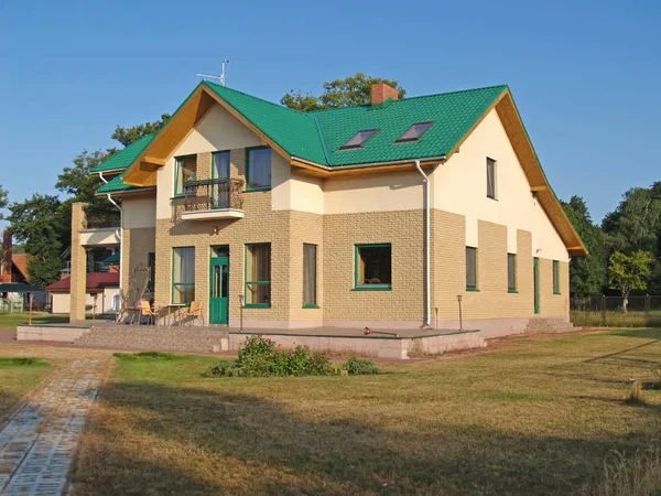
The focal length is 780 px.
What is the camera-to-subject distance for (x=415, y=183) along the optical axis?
23.2 metres

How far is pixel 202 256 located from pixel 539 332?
45.1 ft

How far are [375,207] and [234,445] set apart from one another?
53.7 ft

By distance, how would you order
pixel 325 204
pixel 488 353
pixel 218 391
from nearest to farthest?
pixel 218 391, pixel 488 353, pixel 325 204

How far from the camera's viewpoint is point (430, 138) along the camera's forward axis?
23.5m

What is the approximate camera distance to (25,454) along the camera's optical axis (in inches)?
299

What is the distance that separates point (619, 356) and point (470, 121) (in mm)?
8715

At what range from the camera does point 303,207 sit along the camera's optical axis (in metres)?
24.0

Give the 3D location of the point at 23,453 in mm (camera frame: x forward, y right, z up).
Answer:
(7648, -3023, -2024)

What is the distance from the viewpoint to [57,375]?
14891mm

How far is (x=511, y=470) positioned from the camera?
6.93m

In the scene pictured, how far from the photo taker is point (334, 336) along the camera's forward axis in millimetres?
19859

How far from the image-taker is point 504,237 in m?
28.3

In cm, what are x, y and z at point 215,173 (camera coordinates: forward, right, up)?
(2536, -376, 243)

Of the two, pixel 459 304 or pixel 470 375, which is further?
pixel 459 304

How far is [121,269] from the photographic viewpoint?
95.6ft

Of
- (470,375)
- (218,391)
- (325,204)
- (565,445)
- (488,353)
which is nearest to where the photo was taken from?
(565,445)

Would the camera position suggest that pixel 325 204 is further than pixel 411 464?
Yes

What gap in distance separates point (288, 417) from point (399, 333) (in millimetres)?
11282

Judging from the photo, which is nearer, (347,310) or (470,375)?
(470,375)

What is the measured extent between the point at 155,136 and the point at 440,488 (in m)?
21.1

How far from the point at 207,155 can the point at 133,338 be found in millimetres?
6346

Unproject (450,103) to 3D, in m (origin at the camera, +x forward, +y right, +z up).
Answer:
(25.80, 3.97, 4.81)
